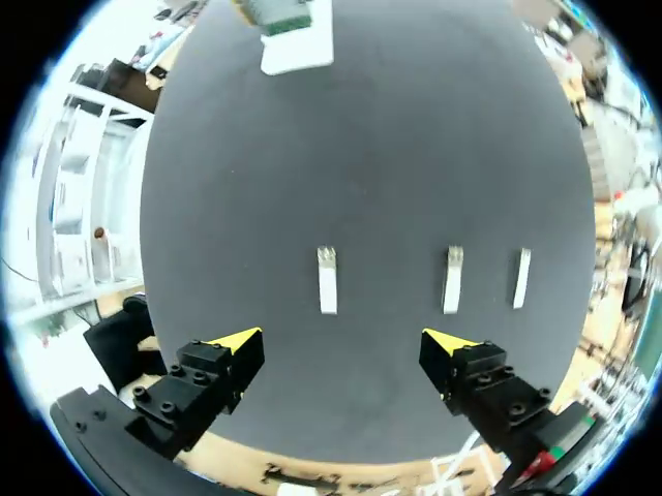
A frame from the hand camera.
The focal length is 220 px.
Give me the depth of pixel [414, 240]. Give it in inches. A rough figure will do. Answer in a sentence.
It's 7 in away.
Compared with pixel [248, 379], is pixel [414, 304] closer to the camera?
no
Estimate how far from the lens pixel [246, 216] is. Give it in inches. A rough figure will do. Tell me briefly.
8 in.
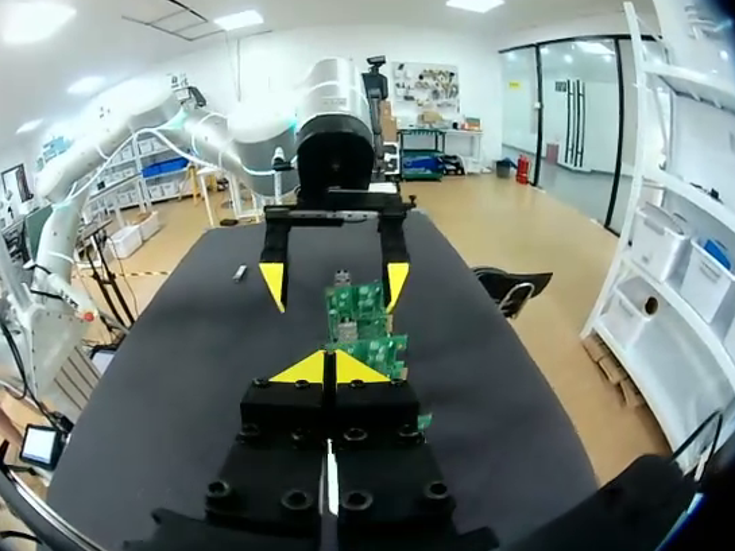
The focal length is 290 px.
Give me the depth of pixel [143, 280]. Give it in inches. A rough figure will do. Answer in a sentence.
It's 74 in away.
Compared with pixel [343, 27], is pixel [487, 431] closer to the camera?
yes
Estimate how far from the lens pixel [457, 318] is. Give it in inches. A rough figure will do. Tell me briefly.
18 in.
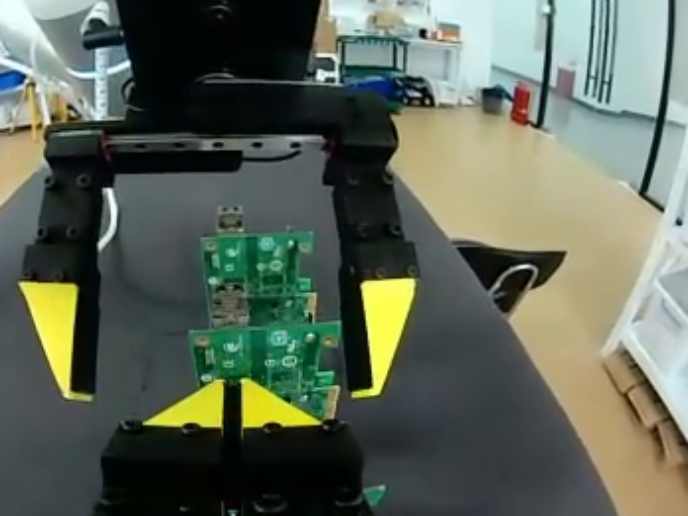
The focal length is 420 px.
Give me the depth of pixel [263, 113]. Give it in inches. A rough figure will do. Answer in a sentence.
It's 6 in away.
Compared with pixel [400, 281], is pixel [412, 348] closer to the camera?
no
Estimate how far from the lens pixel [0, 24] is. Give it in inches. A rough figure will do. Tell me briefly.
11 in.
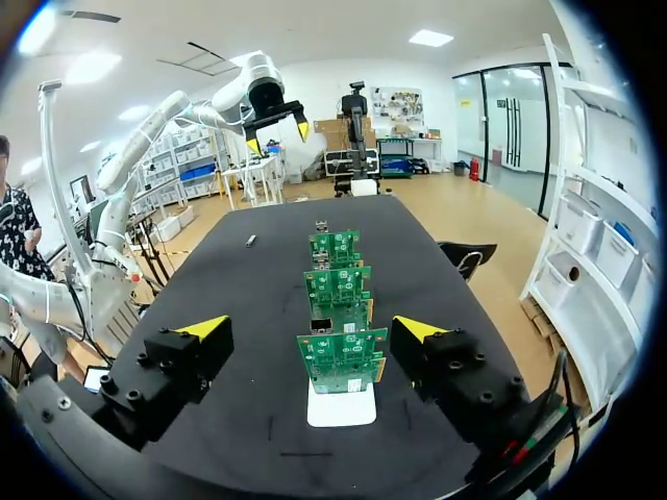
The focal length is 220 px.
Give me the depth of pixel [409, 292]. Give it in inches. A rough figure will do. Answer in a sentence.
It's 14 in away.
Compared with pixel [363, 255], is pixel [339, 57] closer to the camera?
no
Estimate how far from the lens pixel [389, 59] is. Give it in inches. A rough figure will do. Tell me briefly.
121 in.
